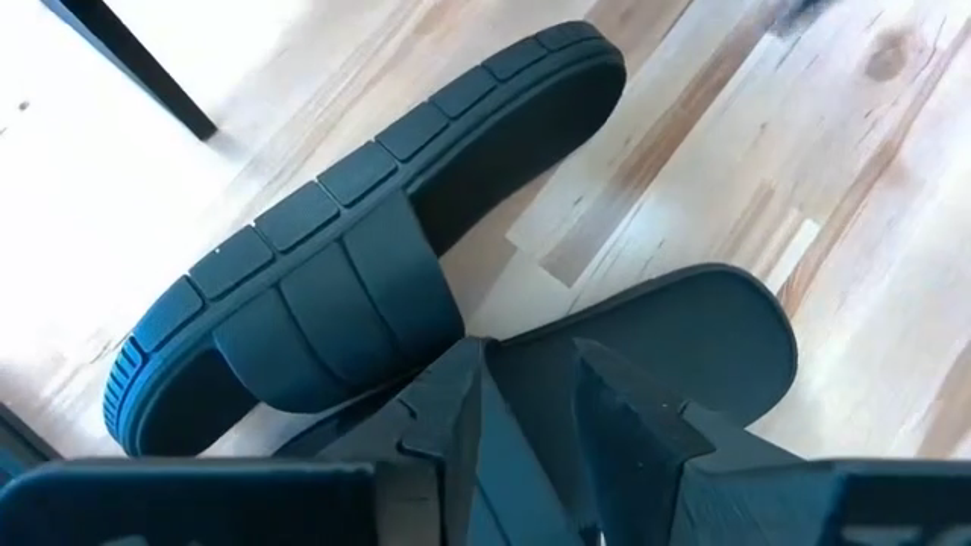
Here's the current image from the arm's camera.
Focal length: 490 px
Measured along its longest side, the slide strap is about 7 cm.
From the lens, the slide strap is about 15 cm away.
